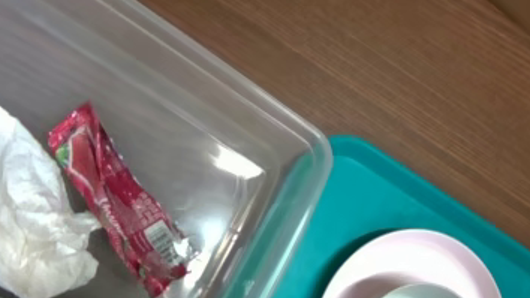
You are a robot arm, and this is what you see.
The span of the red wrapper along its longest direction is 5.0 inches.
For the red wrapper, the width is 1.4 inches.
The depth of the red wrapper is 13.3 inches.
